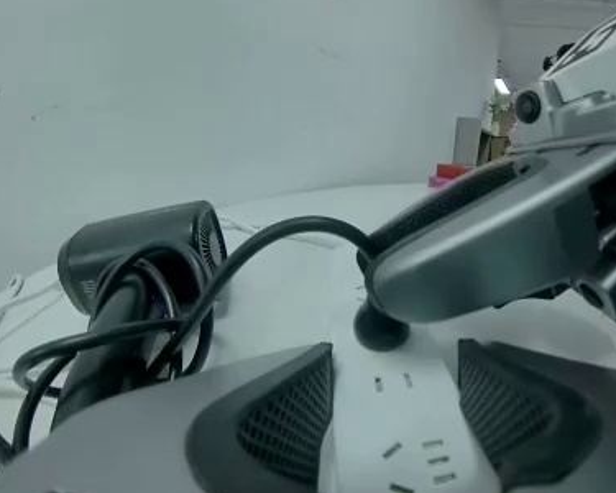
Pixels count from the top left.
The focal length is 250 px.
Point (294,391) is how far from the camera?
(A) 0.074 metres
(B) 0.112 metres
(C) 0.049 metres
(A) 0.074 metres
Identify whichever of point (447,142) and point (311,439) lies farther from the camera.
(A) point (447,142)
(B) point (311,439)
(A) point (447,142)
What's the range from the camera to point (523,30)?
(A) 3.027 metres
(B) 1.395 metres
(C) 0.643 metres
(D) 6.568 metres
(B) 1.395 metres
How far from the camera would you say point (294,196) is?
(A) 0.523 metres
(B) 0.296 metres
(A) 0.523 metres
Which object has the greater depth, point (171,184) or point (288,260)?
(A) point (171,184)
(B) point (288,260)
(A) point (171,184)
